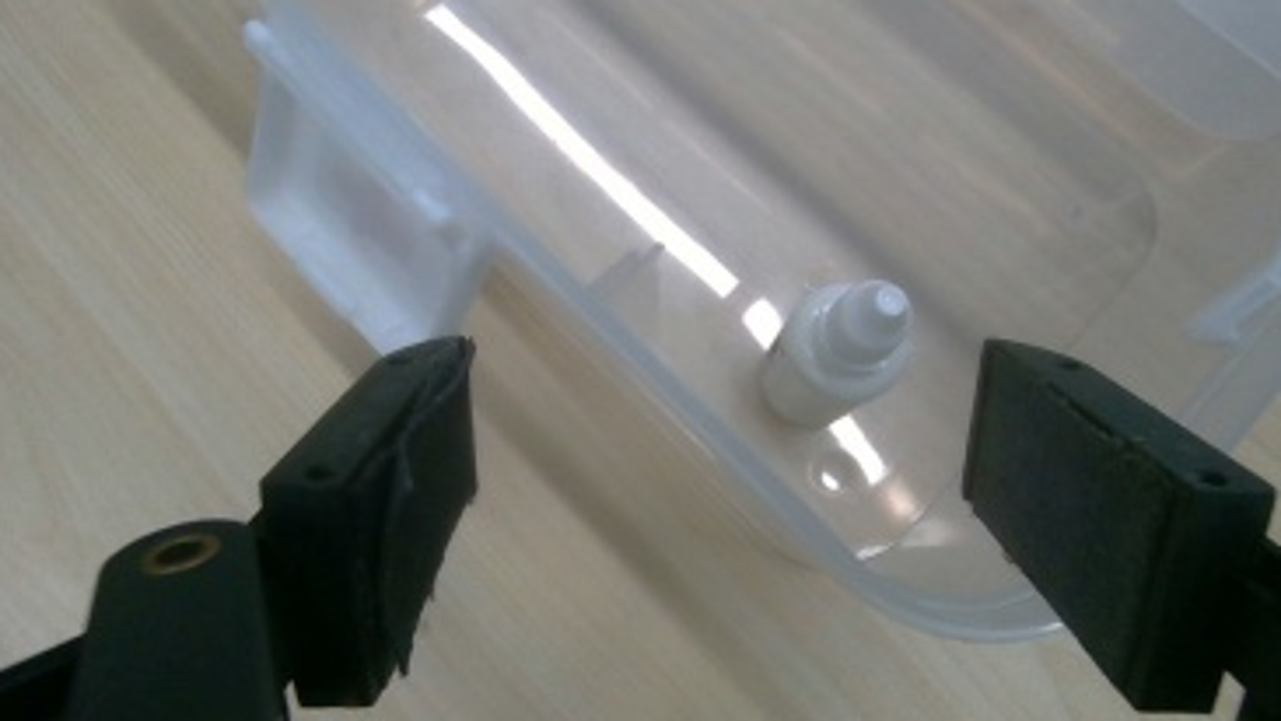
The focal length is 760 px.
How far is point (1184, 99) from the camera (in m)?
0.256
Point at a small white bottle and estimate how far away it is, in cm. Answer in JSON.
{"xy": [838, 355], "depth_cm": 17.7}
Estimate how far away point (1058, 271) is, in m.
0.243
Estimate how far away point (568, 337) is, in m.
0.239
